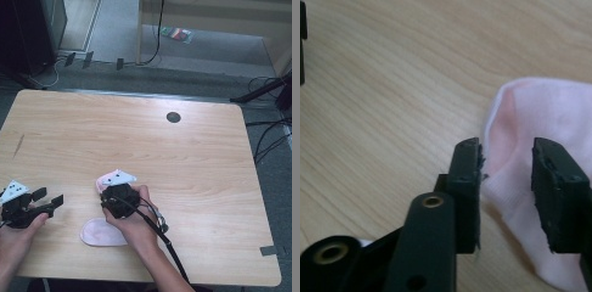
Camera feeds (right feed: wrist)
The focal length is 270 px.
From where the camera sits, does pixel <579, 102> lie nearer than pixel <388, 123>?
Yes

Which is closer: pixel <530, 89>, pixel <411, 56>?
Pixel <530, 89>

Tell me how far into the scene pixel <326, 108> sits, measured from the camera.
0.176 m

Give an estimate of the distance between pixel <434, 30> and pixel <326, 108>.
0.090 m

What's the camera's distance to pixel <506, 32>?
0.180 m

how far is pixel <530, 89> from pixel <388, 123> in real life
0.086 m

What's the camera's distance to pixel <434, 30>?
0.193 m

